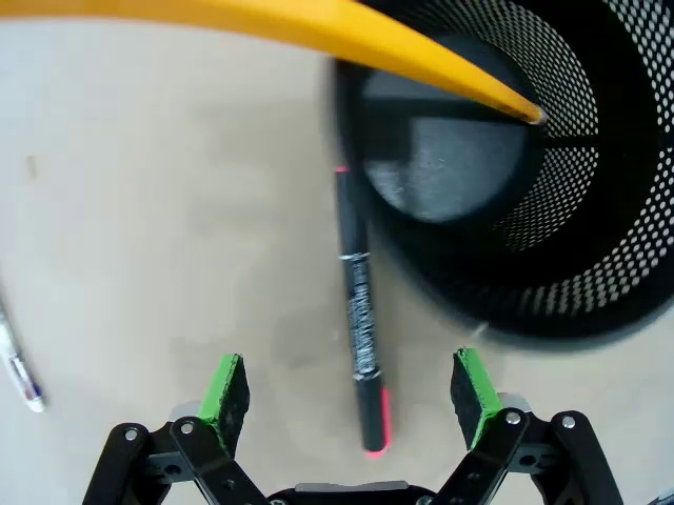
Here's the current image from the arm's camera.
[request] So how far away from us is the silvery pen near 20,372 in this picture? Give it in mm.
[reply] About 173mm.
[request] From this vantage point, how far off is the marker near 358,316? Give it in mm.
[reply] About 149mm.
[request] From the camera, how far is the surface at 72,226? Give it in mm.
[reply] About 153mm.
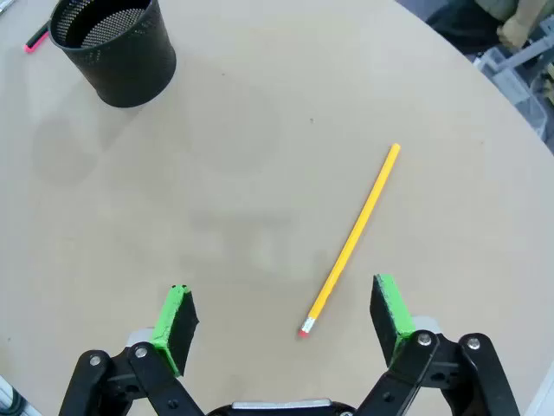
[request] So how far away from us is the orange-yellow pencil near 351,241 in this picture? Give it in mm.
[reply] About 256mm.
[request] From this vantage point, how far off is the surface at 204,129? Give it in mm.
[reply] About 251mm.
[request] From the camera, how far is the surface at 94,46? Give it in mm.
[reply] About 147mm.
